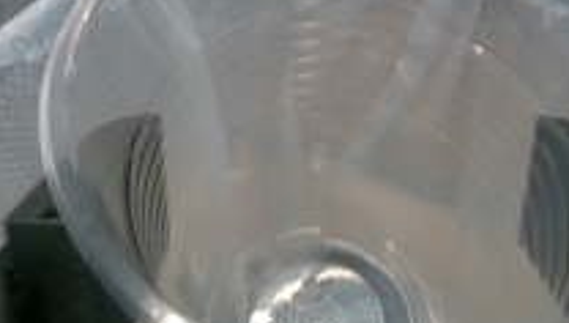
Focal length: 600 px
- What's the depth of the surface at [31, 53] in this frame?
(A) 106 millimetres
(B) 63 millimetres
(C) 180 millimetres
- (C) 180 millimetres
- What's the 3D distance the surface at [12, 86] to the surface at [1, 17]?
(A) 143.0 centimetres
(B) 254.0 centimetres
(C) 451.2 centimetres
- (A) 143.0 centimetres
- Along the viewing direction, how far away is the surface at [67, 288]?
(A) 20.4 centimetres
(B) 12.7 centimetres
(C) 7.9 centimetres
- (C) 7.9 centimetres
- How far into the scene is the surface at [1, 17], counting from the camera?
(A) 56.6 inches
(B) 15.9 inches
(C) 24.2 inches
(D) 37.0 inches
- (A) 56.6 inches
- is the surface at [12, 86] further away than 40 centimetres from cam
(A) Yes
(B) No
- (B) No
